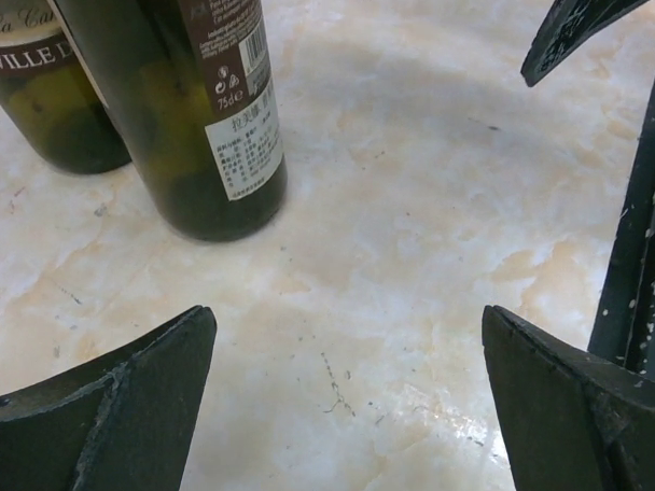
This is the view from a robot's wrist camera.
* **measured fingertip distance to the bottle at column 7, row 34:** 19.9 cm.
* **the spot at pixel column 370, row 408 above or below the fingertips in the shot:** Below.
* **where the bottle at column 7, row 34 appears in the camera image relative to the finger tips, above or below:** Above.
